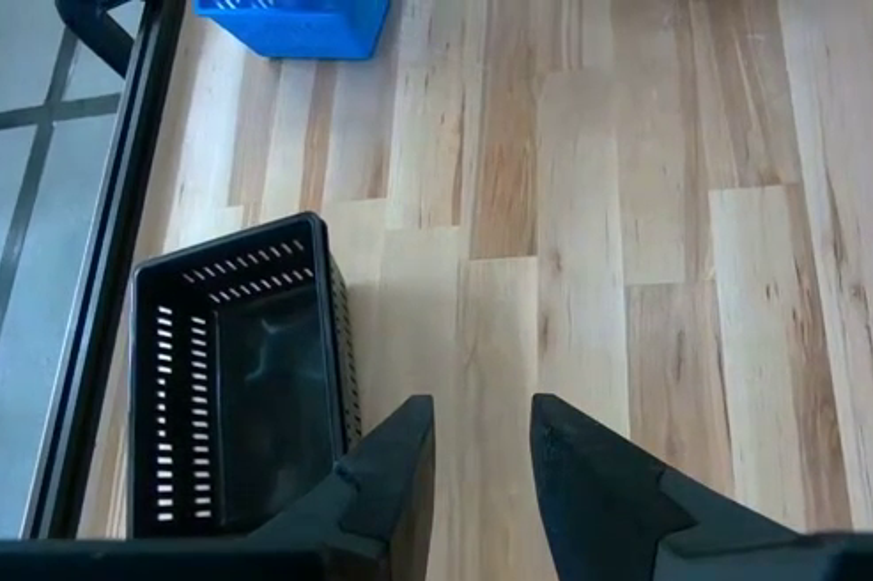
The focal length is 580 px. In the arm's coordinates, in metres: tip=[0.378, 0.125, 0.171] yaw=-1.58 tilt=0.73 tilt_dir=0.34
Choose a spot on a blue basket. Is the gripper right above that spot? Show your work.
Blue basket: pixel (319, 29)
Spot straight below the gripper: (571, 482)
Gap right in the image ≈ -0.125 m
Gap up in the image ≈ 0.266 m
Image right, in the arm's axes = (cos(yaw), sin(yaw)) = (cos(-1.58), sin(-1.58)) = (-0.009, -1.000)
Image up, in the arm's axes = (-sin(yaw), cos(yaw)) = (1.000, -0.009)
Move = gap right · image right + gap up · image up = -0.125 · (-0.009, -1.000) + 0.266 · (1.000, -0.009) = (0.267, 0.123) m
Goal = tip + move = (0.378, 0.125) + (0.267, 0.123) = (0.645, 0.248) m
Length of the move = √(0.267² + 0.123²) = 0.294 m
Lined up (within 0.02 m)? 0.294 ≥ 0.02, so no
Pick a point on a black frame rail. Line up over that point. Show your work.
Black frame rail: pixel (80, 390)
Spot straight below the gripper: (571, 482)
Gap right in the image ≈ -0.286 m
Gap up in the image ≈ 0.058 m
Image right, in the arm's axes = (cos(yaw), sin(yaw)) = (cos(-1.58), sin(-1.58)) = (-0.009, -1.000)
Image up, in the arm's axes = (-sin(yaw), cos(yaw)) = (1.000, -0.009)
Move = gap right · image right + gap up · image up = -0.286 · (-0.009, -1.000) + 0.058 · (1.000, -0.009) = (0.061, 0.285) m
Goal = tip + move = (0.378, 0.125) + (0.061, 0.285) = (0.439, 0.410) m
Length of the move = √(0.061² + 0.285²) = 0.291 m
Lined up already (within 0.02 m)? 0.291 ≥ 0.02, so no
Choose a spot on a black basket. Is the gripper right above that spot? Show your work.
Black basket: pixel (245, 410)
Spot straight below the gripper: (571, 482)
Gap right in the image ≈ -0.173 m
Gap up in the image ≈ 0.041 m
Image right, in the arm's axes = (cos(yaw), sin(yaw)) = (cos(-1.58), sin(-1.58)) = (-0.009, -1.000)
Image up, in the arm's axes = (-sin(yaw), cos(yaw)) = (1.000, -0.009)
Move = gap right · image right + gap up · image up = -0.173 · (-0.009, -1.000) + 0.041 · (1.000, -0.009) = (0.043, 0.173) m
Goal = tip + move = (0.378, 0.125) + (0.043, 0.173) = (0.421, 0.298) m
Length of the move = √(0.043² + 0.173²) = 0.178 m
Lined up (within 0.02 m)? 0.178 ≥ 0.02, so no
